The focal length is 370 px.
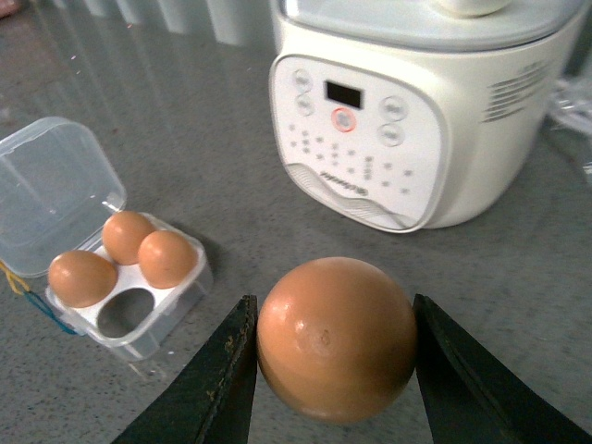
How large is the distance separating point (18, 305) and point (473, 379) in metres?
0.379

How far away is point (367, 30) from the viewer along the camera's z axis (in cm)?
21.0

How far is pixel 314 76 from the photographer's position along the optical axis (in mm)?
246

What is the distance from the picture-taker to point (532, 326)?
0.254 m

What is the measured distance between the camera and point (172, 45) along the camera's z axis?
69.6cm

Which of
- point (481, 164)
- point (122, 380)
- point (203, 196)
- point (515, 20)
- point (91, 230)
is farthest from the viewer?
point (203, 196)

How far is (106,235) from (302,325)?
0.859 ft

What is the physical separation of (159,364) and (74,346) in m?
0.077

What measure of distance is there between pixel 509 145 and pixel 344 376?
22.4 centimetres

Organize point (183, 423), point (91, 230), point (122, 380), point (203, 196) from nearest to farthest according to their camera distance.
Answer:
point (183, 423) → point (122, 380) → point (91, 230) → point (203, 196)

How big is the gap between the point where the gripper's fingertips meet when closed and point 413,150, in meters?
0.162

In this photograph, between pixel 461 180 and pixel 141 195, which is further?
pixel 141 195

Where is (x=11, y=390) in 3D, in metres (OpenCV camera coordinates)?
(-0.210, 0.121, 0.269)

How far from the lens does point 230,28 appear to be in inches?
25.79

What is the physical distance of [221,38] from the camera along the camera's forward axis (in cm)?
68.3

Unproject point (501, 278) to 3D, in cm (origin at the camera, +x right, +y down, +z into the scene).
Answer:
(15.8, 4.0, 28.2)

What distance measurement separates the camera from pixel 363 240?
323mm

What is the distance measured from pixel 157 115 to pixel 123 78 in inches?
6.79

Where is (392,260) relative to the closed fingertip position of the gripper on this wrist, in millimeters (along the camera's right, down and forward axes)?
(72, 6, 205)

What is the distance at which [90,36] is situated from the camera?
79.8 cm

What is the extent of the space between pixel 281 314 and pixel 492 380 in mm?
44

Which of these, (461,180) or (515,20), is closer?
(515,20)

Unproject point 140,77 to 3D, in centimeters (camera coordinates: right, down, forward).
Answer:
(-26.6, -25.3, 62.0)

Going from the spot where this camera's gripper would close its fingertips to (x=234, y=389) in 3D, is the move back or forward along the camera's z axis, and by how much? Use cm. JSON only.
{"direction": "back", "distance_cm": 2.6}

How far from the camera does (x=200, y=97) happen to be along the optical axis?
0.542 metres

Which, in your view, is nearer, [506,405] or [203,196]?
[506,405]

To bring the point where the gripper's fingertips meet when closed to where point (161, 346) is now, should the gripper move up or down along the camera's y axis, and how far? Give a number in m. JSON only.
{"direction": "down", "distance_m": 0.069}
